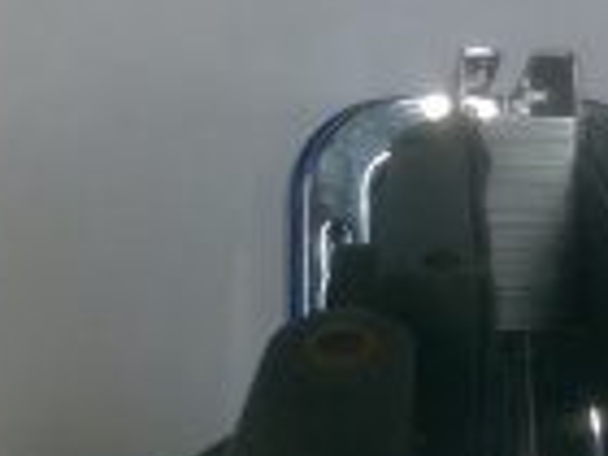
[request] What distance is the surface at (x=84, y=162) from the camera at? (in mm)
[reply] 154 millimetres
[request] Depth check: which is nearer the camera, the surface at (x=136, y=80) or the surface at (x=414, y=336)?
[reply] The surface at (x=414, y=336)
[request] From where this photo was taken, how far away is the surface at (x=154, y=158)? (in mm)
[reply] 153 millimetres
